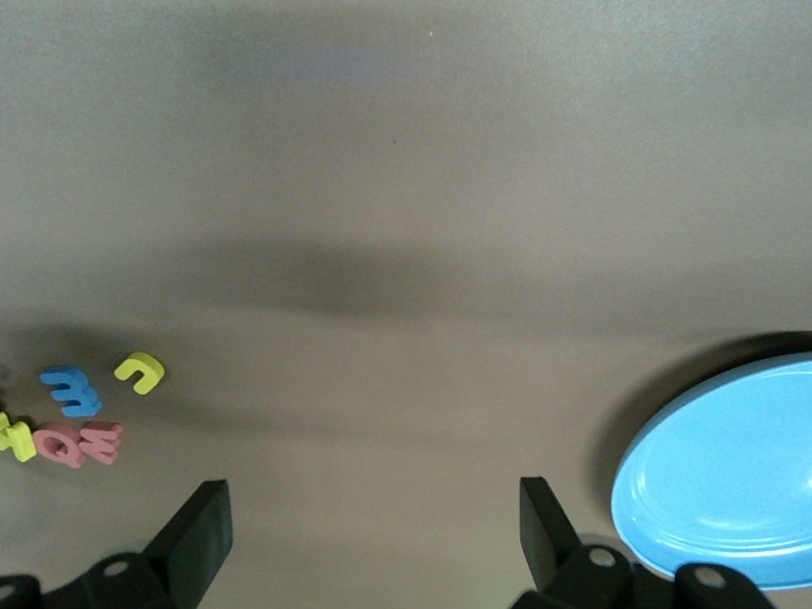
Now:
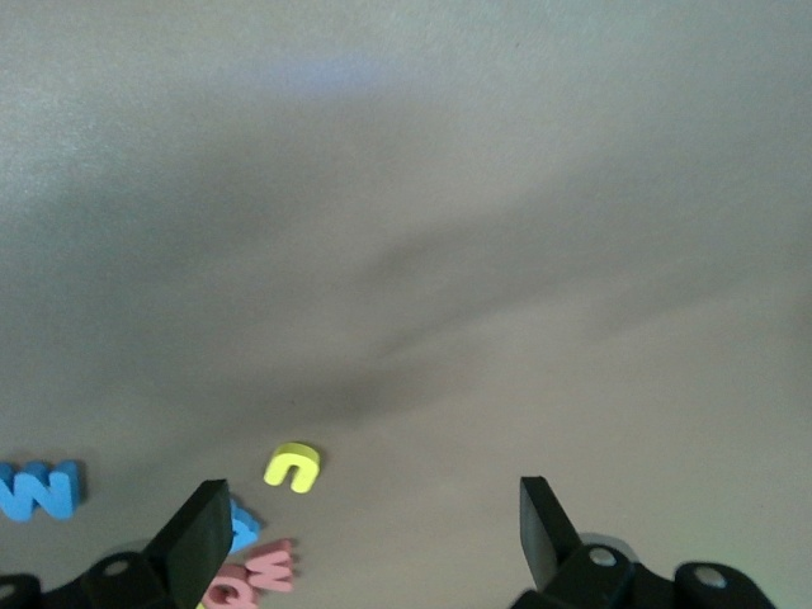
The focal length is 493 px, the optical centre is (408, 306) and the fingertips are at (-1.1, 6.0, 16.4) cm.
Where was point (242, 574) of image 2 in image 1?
[76, 437]
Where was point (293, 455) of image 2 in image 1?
[142, 364]
